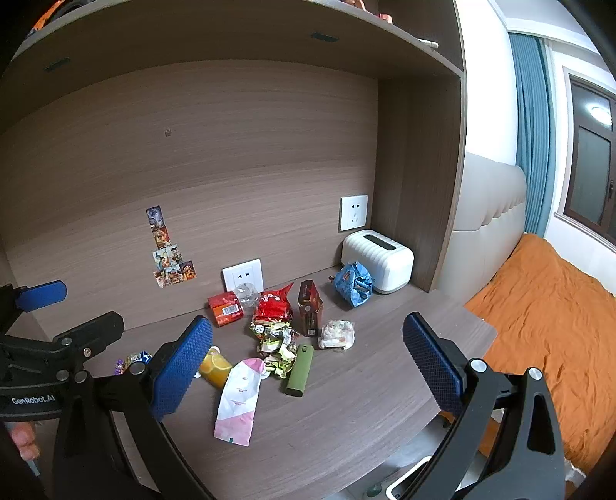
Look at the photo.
From the lens, point column 304, row 401 is about 0.300 m away.
In this image, the depth of point column 274, row 411 is roughly 0.282 m.
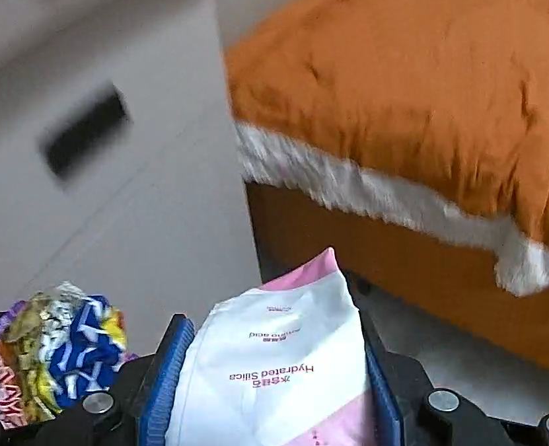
From the lens, point column 405, row 95 is about 0.560 m away.
In this image, the depth of point column 240, row 79 is roughly 0.633 m.
